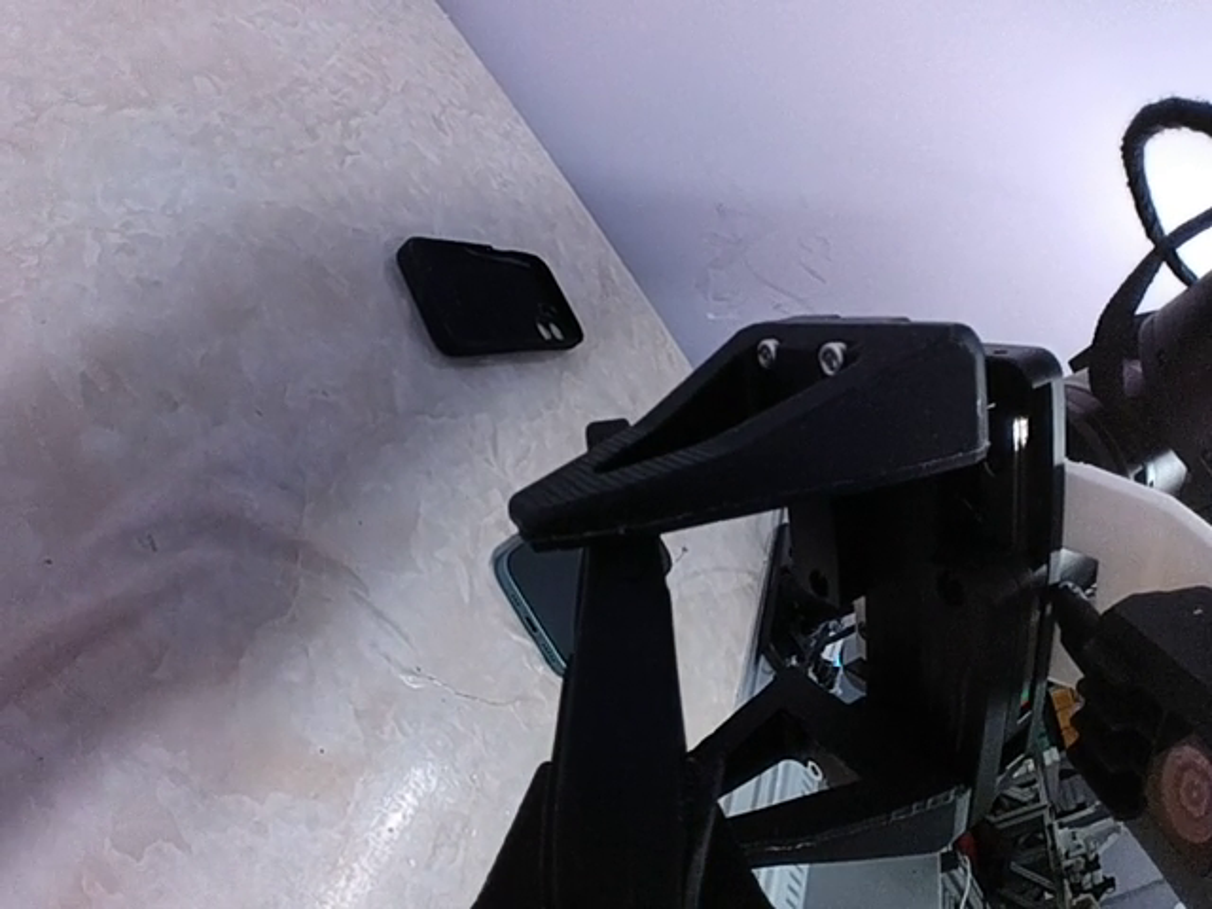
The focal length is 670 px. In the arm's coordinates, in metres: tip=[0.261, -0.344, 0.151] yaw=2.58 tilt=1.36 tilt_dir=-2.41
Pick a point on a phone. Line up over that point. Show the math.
Phone: pixel (485, 302)
Spot straight below the gripper: (244, 836)
Gap right in the picture ≈ 0.046 m
Gap up in the picture ≈ 0.316 m
Picture right, in the arm's axes = (cos(yaw), sin(yaw)) = (cos(2.58), sin(2.58)) = (-0.846, 0.533)
Picture up, in the arm's axes = (-sin(yaw), cos(yaw)) = (-0.533, -0.846)
Move = gap right × picture right + gap up × picture up = 0.046 × (-0.846, 0.533) + 0.316 × (-0.533, -0.846) = (-0.207, -0.243) m
Goal = tip + move = (0.261, -0.344) + (-0.207, -0.243) = (0.054, -0.587) m
Distance to move = √((-0.207)² + (-0.243)²) = 0.319 m
Lined up before the move (within 0.02 m)? 0.319 ≥ 0.02, so no
